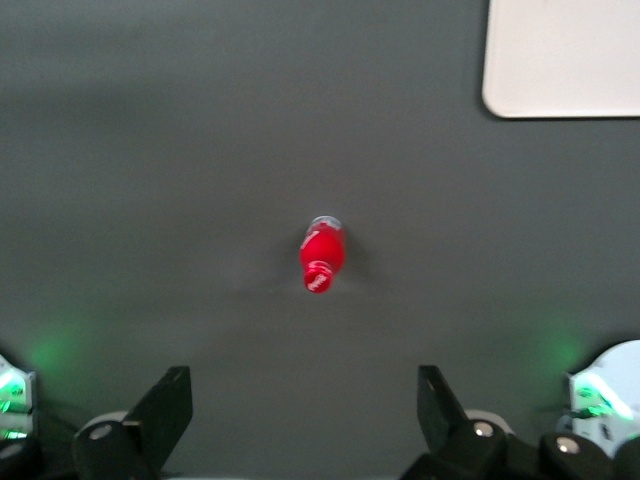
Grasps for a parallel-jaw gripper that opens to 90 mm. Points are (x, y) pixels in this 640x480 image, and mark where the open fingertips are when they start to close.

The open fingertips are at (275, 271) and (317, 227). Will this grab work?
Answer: No

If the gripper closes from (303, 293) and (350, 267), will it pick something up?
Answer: Yes

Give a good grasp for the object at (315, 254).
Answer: [[301, 284], [343, 269]]

